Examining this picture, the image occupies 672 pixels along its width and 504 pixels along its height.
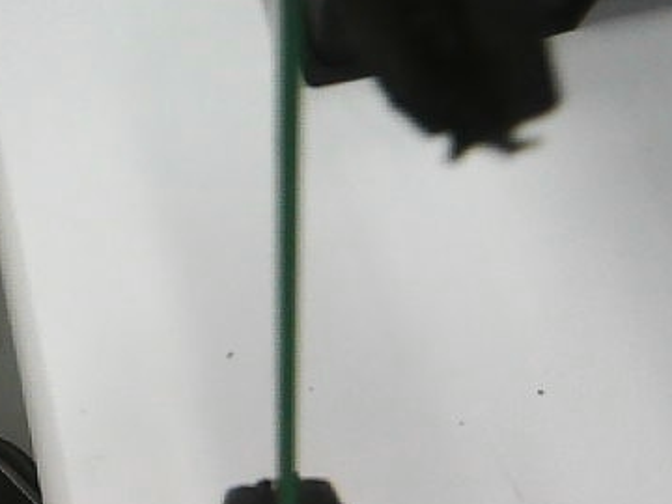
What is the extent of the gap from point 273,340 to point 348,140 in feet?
0.226

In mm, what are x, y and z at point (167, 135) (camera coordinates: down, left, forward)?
(-36, 53, 284)

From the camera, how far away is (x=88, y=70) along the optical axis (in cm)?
29.0

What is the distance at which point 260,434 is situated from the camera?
0.253 metres

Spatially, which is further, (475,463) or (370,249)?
(370,249)

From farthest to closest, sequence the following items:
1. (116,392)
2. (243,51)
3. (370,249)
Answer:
(243,51) > (370,249) > (116,392)

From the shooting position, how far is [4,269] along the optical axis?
0.878ft

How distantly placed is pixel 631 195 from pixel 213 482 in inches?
6.04

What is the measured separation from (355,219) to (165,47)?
84 mm

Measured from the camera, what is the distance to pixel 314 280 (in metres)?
0.271

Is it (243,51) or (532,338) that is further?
(243,51)

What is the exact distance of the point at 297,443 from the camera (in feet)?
0.829

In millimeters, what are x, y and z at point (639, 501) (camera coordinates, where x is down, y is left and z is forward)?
(69, -83, 255)

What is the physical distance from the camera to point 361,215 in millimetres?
280

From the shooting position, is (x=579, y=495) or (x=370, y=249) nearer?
(x=579, y=495)

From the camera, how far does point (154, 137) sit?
0.930 feet

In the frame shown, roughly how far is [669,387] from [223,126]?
0.502ft

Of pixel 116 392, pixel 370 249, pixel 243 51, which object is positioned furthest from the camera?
pixel 243 51

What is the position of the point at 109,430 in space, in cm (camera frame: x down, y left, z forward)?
(5.0, 6.3, 25.0)

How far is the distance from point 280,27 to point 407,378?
11.5 centimetres

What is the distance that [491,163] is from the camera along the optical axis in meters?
0.289

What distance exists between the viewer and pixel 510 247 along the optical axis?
0.917ft

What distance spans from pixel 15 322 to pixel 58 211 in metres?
0.036
